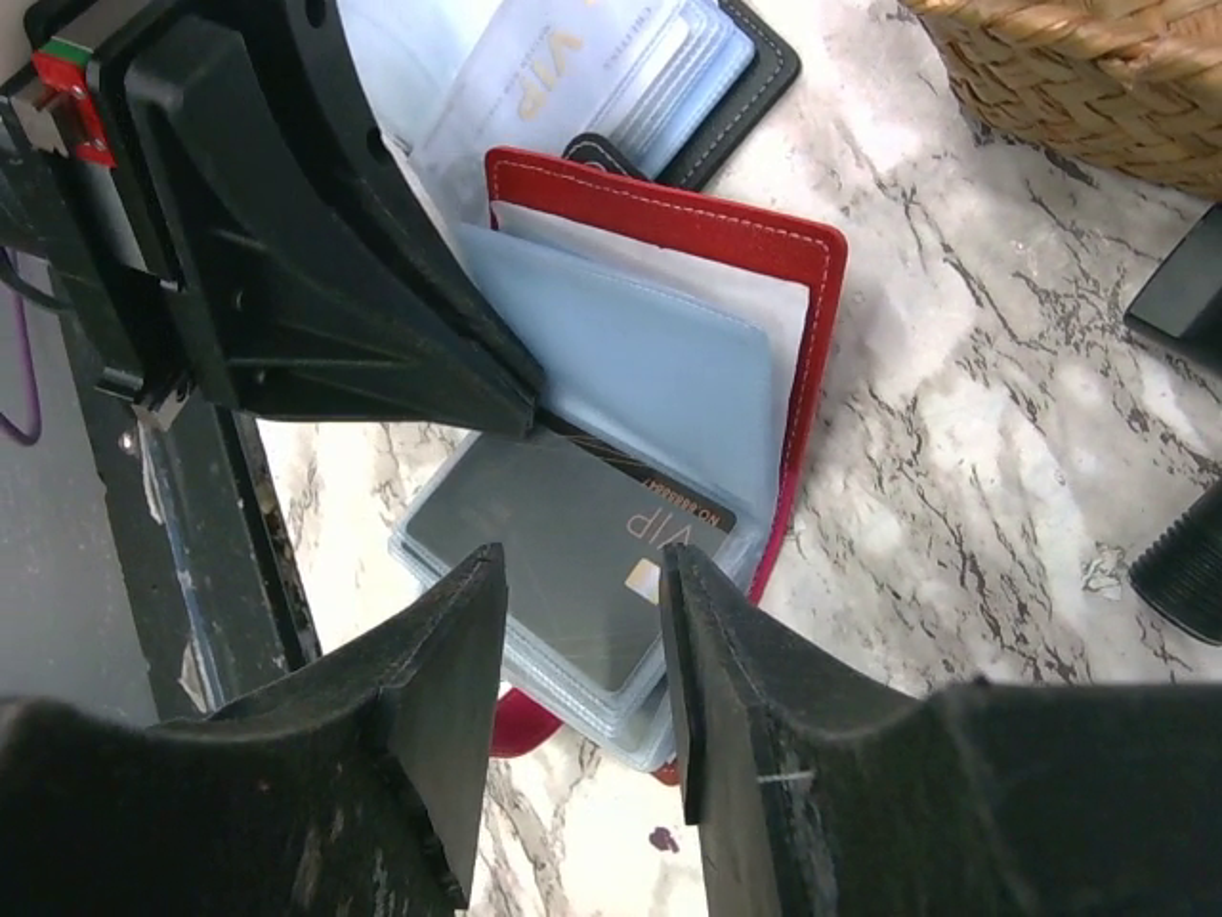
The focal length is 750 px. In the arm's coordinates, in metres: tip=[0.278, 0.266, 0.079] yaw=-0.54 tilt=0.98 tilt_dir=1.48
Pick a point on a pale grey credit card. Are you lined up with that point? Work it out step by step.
Pale grey credit card: at (583, 516)
Spot straight below the gripper: (705, 534)
Offset right in the image ≈ -0.033 m
Offset up in the image ≈ 0.004 m
Image right, in the arm's axes = (cos(yaw), sin(yaw)) = (cos(-0.54), sin(-0.54)) = (0.858, -0.514)
Image up, in the arm's axes = (-sin(yaw), cos(yaw)) = (0.514, 0.858)
Move = offset right · image right + offset up · image up = -0.033 · (0.858, -0.514) + 0.004 · (0.514, 0.858) = (-0.026, 0.020) m
New position = tip + move = (0.278, 0.266) + (-0.026, 0.020) = (0.252, 0.286) m
Length of the move = √((-0.026)² + 0.020²) = 0.033 m
Lined up (within 0.02 m)? 0.033 ≥ 0.02, so no
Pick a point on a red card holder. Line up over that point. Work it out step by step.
Red card holder: at (757, 239)
Spot straight below the gripper: (705, 534)
Offset right in the image ≈ 0.024 m
Offset up in the image ≈ 0.067 m
Image right, in the arm's axes = (cos(yaw), sin(yaw)) = (cos(-0.54), sin(-0.54)) = (0.858, -0.514)
Image up, in the arm's axes = (-sin(yaw), cos(yaw)) = (0.514, 0.858)
Move = offset right · image right + offset up · image up = 0.024 · (0.858, -0.514) + 0.067 · (0.514, 0.858) = (0.055, 0.045) m
New position = tip + move = (0.278, 0.266) + (0.055, 0.045) = (0.333, 0.311) m
Length of the move = √(0.055² + 0.045²) = 0.071 m
Lined up already (within 0.02 m)? 0.071 ≥ 0.02, so no
